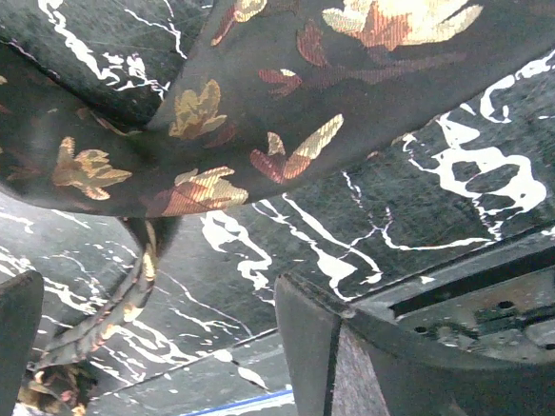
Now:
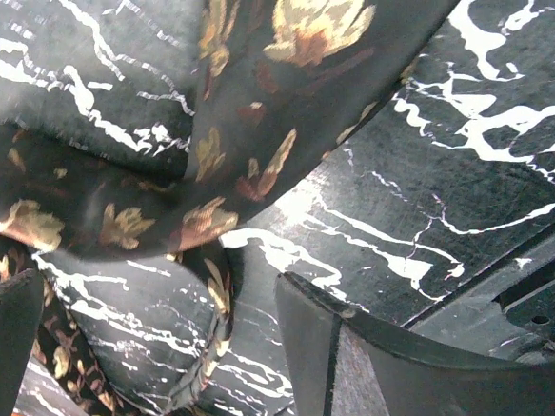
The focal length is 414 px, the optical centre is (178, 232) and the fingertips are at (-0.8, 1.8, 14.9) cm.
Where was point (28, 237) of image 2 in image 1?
out of view
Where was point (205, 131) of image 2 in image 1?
[198, 82]
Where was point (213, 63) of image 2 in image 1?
[241, 6]
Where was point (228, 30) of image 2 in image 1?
out of view
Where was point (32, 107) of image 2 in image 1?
out of view
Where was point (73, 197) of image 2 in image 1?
[13, 116]
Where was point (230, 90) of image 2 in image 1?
[254, 45]
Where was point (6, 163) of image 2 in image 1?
out of view
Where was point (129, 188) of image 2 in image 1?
[90, 123]
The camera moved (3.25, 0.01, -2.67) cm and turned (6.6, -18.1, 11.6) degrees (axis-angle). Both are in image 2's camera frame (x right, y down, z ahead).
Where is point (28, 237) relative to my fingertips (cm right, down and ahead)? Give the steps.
Same point in image 1: out of view, so can't triangulate
Depth by eye ~ 16.8 cm
Right of the camera = (x - centre x) * depth / focal length = (28 - 178) * 16.8 / 414 = -6.1 cm
Down from the camera = (y - centre y) * depth / focal length = (237 - 232) * 16.8 / 414 = 0.2 cm
Offset = (right, down, depth) - fingertips = (-6.1, 0.2, 16.8) - (-0.8, 1.8, 14.9) = (-5.3, -1.6, 1.9) cm
If I closed now, would that point be between the fingertips? no
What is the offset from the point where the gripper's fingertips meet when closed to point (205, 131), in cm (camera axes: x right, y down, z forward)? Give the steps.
Same point in image 1: (198, 82)
Lens distortion: small
Corrected for the turn = (198, 82) rotated by (-6.6, 18.1, -11.6) degrees = (304, 113)
Disparity in x = 304 - 205 = 99 px
Pixels from centre = 304 - 178 = 126 px
Depth = (focal length * move right - pixels from centre * move ahead) / disparity = (414 * 3.25 - 126 * (-2.67)) / 99 = (1345.5 - (-336.42)) / 99 = 1681.92 / 99 = 17.0 cm
Right of the camera = (x - centre x) * depth / focal length = (205 - 178) * 17.0 / 414 = 1.1 cm
Down from the camera = (y - centre y) * depth / focal length = (131 - 232) * 17.0 / 414 = -4.1 cm
Offset = (right, down, depth) - fingertips = (1.1, -4.1, 17.0) - (-0.8, 1.8, 14.9) = (1.9, -5.9, 2.1) cm
If I closed now, would that point be between the fingertips? no
